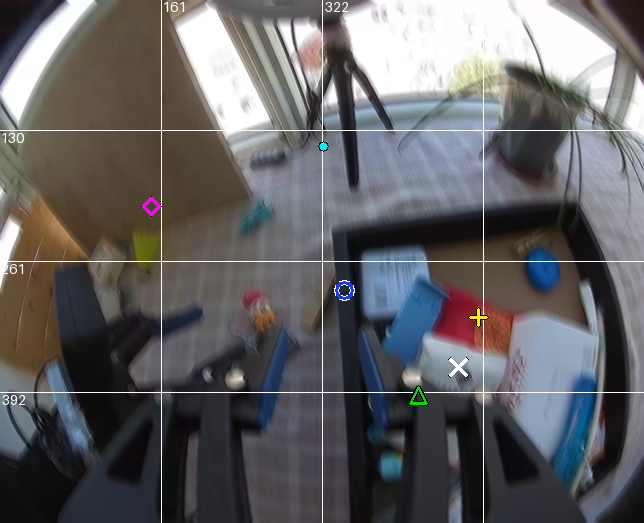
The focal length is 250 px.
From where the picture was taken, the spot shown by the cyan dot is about 37.1 centimetres away.
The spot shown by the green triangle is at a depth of 6.7 centimetres.
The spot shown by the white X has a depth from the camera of 13.8 centimetres.
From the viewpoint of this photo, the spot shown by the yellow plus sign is 17.2 centimetres away.
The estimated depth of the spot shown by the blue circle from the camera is 20.6 centimetres.
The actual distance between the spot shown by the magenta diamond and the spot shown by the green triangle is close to 45.8 centimetres.
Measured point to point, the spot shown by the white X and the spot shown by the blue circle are 11.1 centimetres apart.
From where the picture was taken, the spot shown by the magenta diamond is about 34.8 centimetres away.
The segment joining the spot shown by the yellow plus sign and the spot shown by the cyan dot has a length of 33.6 centimetres.
